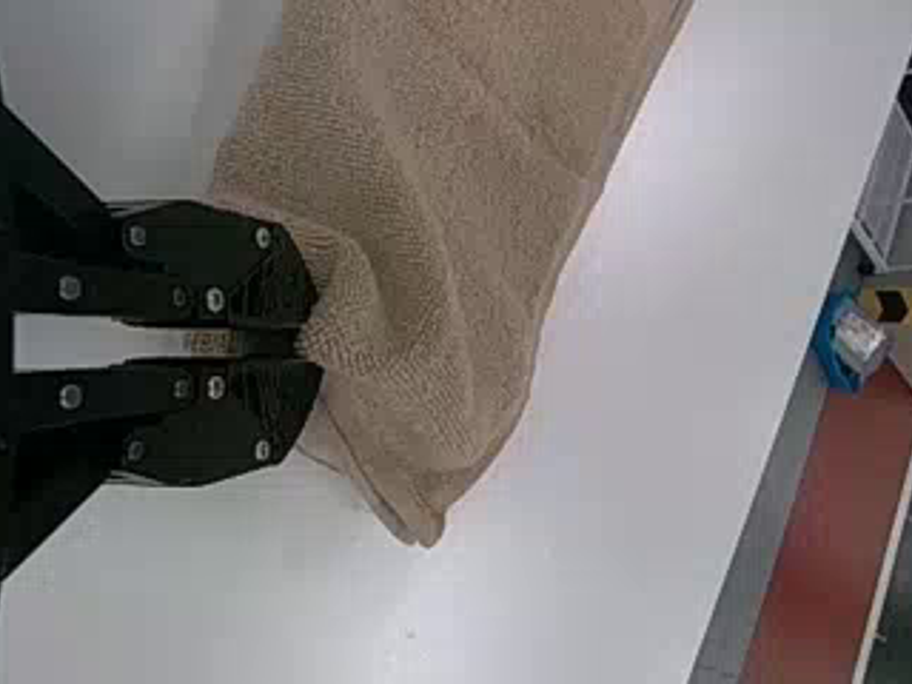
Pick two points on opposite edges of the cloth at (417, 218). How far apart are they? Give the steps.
Physical size ≈ 15.5 cm
Edges: (226, 139), (556, 275)
Size in pixels = √((556 − 226)² + (275 − 139)²) = 357 px
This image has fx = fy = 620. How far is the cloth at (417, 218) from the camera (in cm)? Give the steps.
Depth = focal length × physical size ÷ size in pixels = 620 × 15.5 ÷ 357 = 26.9 cm
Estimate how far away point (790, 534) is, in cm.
205.2
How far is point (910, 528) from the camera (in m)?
2.720
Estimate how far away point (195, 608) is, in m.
0.219
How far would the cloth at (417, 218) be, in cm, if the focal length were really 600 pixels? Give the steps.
Depth = focal length × physical size ÷ size in pixels = 600 × 15.5 ÷ 357 = 26.1 cm
